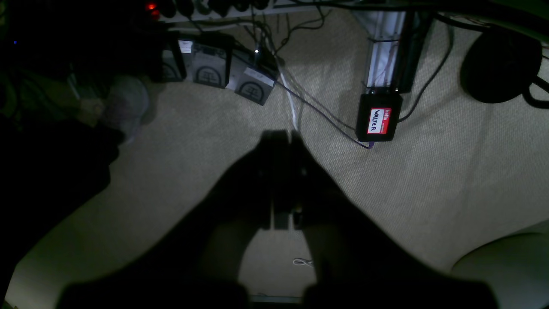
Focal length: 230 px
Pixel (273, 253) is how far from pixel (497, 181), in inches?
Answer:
16.8 inches
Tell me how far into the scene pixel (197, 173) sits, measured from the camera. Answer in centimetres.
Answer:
43.1 centimetres
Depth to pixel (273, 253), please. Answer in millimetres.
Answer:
489 millimetres
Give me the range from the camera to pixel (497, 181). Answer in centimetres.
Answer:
39.2 centimetres
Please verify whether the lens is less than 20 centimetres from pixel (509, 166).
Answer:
Nope
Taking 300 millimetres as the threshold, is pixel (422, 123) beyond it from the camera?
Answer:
Yep
